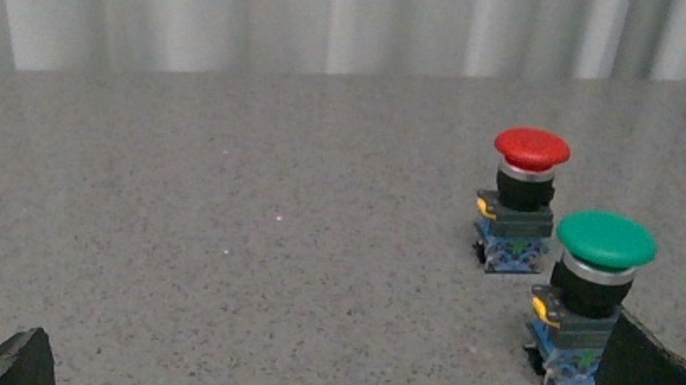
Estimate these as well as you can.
1. Check whether the red-capped button at (530, 150) measures more than 0.05 meters from side to side. (Y/N)
N.
2. Would you say the green-capped button at (604, 239) or the red-capped button at (530, 150) is farther from the camera?
The red-capped button.
